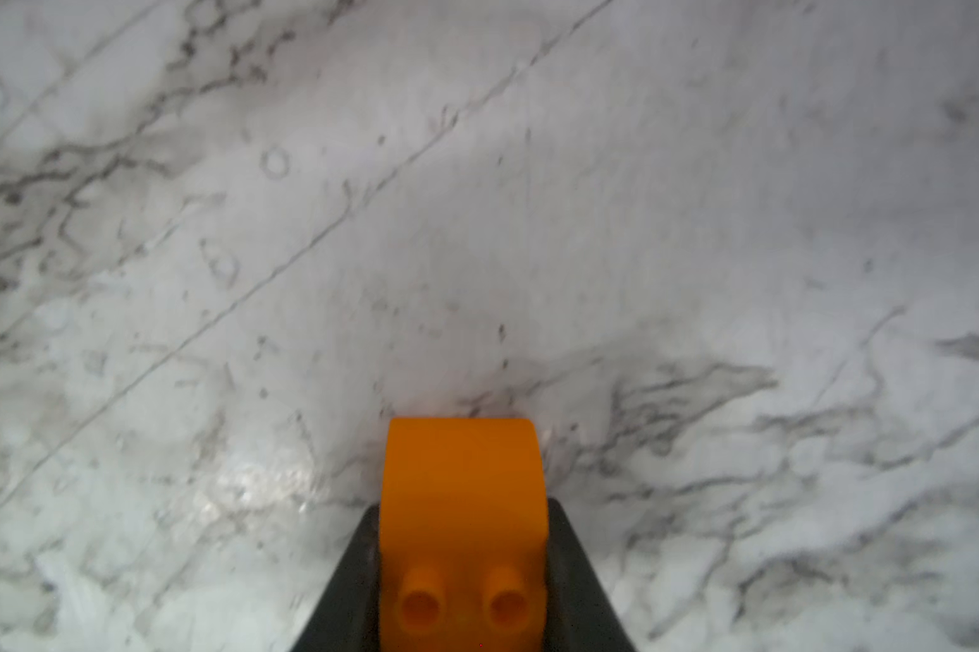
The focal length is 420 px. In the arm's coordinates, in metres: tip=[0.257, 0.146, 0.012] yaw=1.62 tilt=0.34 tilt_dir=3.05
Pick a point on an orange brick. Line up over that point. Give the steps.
Orange brick: pixel (463, 469)
Spot straight below the gripper: (455, 534)
Error right in the image ≈ 0.001 m
Error up in the image ≈ 0.021 m
Image right, in the arm's axes = (cos(yaw), sin(yaw)) = (cos(1.62), sin(1.62)) = (-0.049, 0.999)
Image up, in the arm's axes = (-sin(yaw), cos(yaw)) = (-0.999, -0.049)
Move = error right · image right + error up · image up = 0.001 · (-0.049, 0.999) + 0.021 · (-0.999, -0.049) = (-0.021, 0.000) m
New position = tip + move = (0.257, 0.146) + (-0.021, 0.000) = (0.236, 0.146) m
Length of the move = √((-0.021)² + 0.000²) = 0.021 m
Lined up before moving (within 0.02 m)? 0.021 ≥ 0.02, so no
